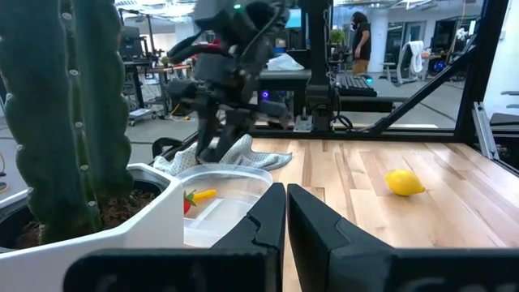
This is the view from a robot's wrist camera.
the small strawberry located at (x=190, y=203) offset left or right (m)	left by 0.138
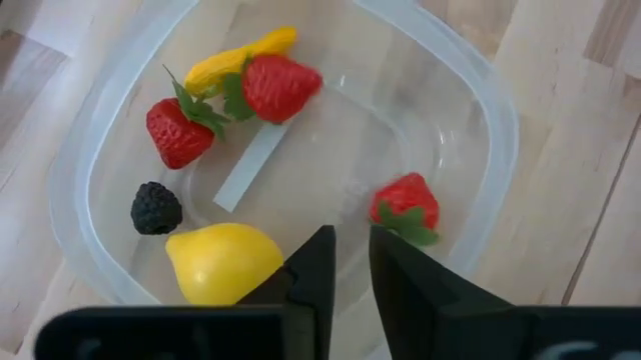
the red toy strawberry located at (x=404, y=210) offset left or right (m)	right by 0.030
